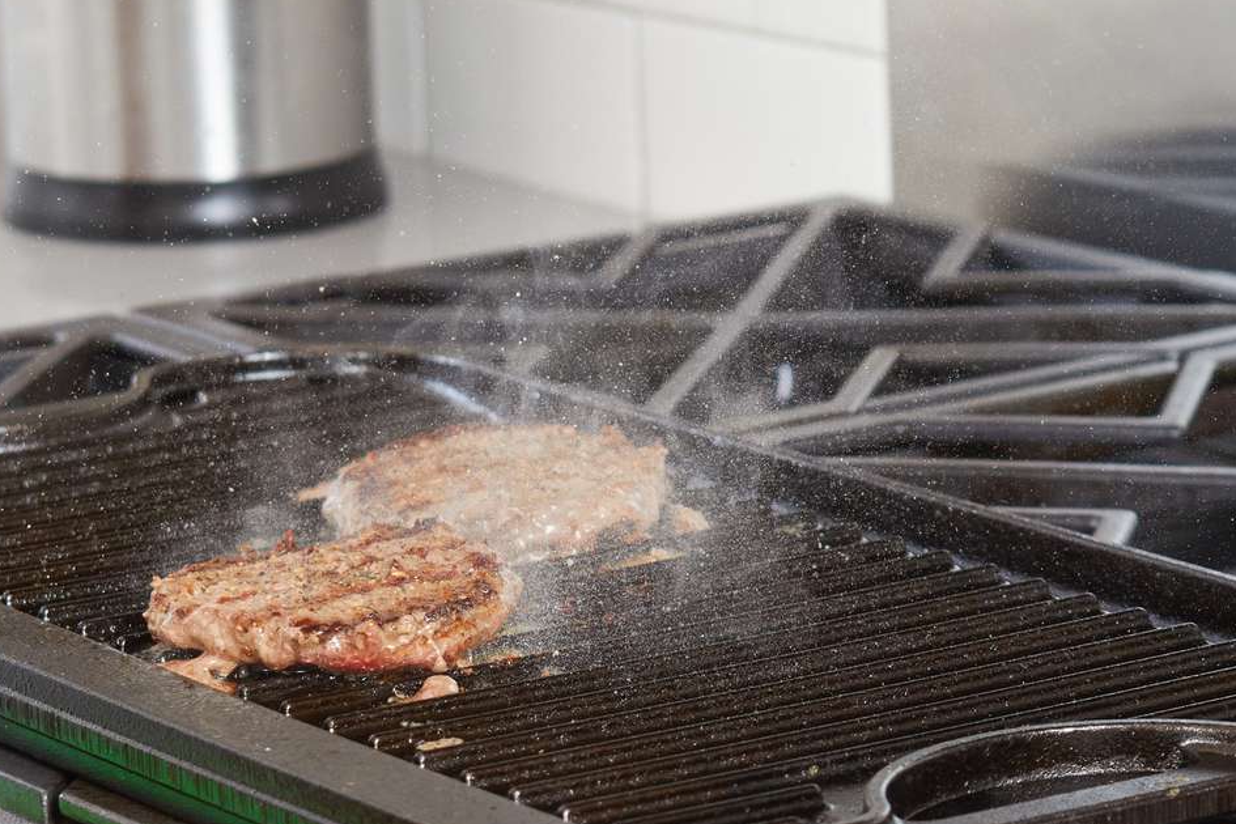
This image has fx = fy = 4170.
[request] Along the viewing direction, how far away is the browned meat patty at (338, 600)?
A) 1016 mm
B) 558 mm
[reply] A)
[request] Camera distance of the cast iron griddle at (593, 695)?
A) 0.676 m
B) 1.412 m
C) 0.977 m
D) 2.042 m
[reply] C)
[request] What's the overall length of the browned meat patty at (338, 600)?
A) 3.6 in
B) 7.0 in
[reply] A)
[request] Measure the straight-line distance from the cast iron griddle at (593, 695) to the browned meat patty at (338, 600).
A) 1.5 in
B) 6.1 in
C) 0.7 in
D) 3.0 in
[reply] D)
